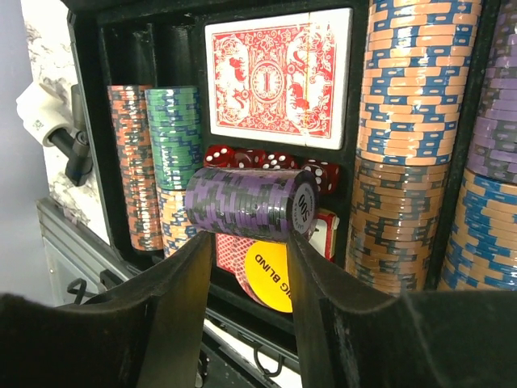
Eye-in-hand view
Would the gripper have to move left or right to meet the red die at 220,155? left
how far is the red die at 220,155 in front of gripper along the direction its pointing approx. 74 millimeters
